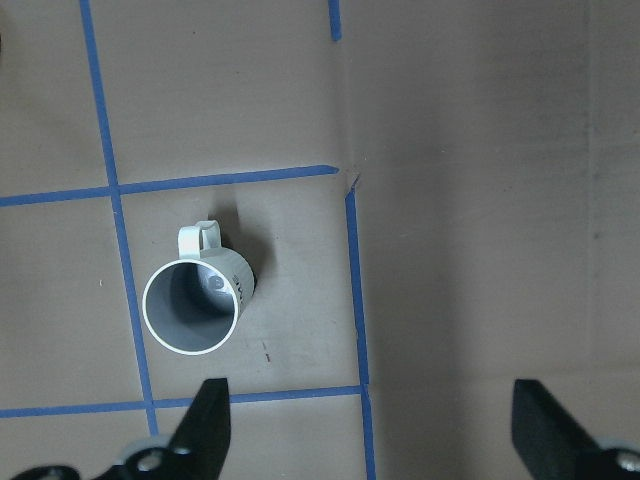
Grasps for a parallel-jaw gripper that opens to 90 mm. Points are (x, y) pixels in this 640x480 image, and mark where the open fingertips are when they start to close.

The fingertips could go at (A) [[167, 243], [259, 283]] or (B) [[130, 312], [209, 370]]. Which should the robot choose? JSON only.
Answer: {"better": "A", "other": "slips"}

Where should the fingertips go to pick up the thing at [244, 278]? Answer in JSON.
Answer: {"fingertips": [[164, 259], [248, 314]]}

